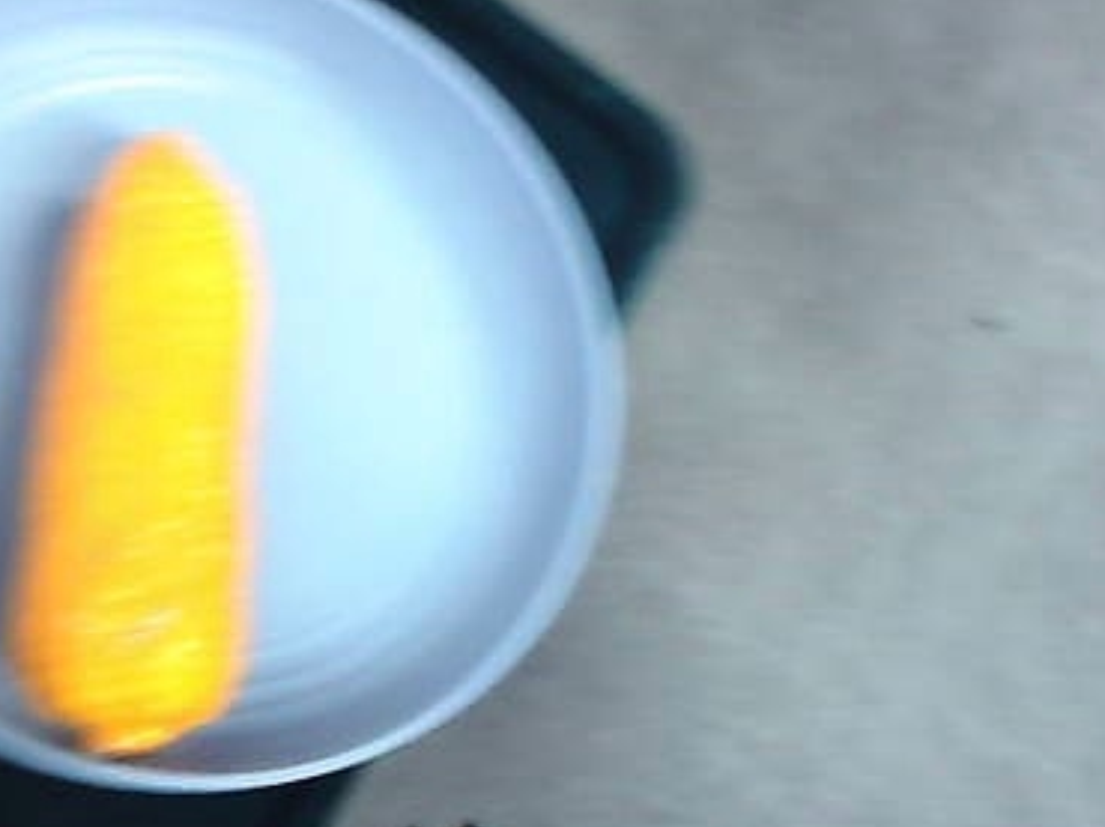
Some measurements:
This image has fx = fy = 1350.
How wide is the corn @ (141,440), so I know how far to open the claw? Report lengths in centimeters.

4.9 centimeters

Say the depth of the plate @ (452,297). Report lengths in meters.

0.362 meters

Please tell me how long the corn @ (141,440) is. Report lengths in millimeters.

144 millimeters

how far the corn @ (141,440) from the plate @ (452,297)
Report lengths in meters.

0.112 meters

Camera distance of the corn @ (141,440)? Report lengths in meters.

0.282 meters

